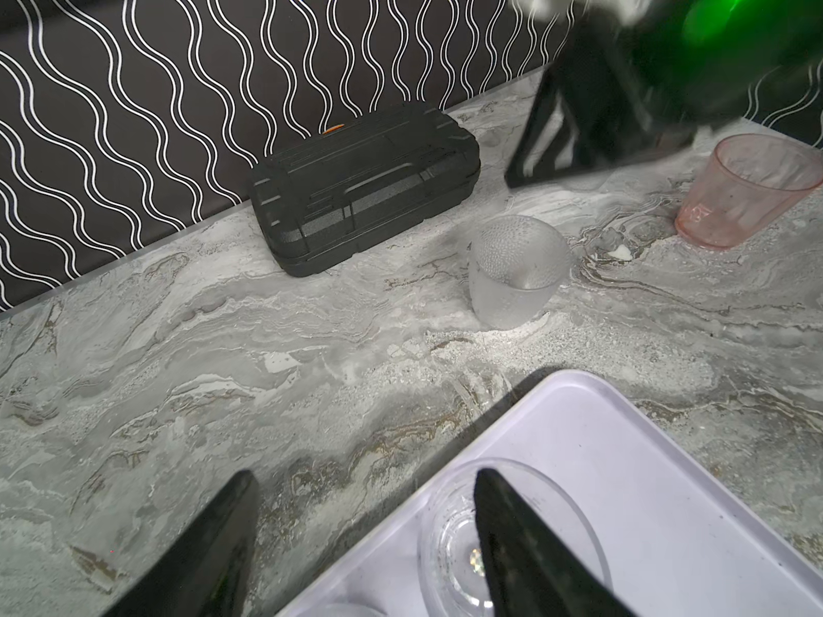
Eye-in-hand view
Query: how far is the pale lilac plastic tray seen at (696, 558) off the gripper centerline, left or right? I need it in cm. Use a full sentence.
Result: The left/right displacement of the pale lilac plastic tray seen at (696, 558) relative to the tool tip is 20.5cm to the right.
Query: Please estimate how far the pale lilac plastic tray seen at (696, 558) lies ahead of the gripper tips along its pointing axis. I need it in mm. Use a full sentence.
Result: Moving straight along its axis, the tool tip reaches the level of the pale lilac plastic tray seen at (696, 558) after 60mm.
